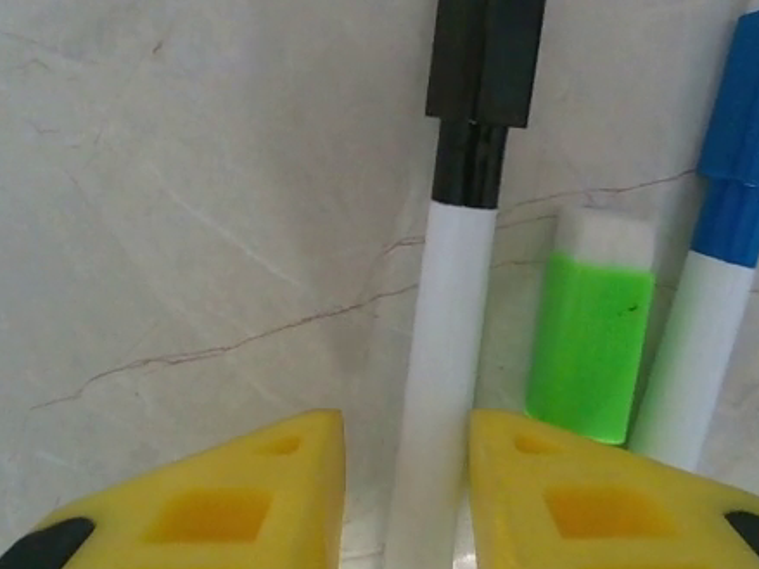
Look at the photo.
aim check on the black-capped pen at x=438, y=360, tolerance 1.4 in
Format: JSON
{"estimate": true}
